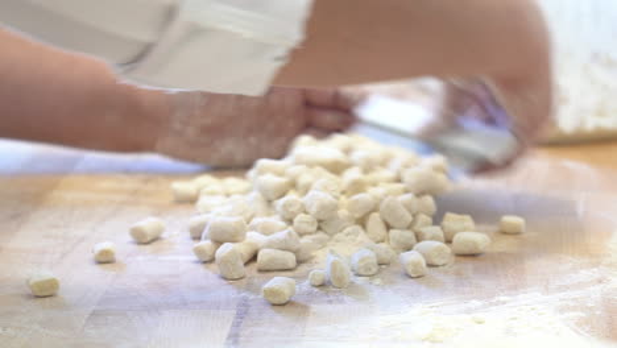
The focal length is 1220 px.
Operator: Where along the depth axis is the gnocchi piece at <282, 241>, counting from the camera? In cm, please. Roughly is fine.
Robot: 85 cm, roughly.
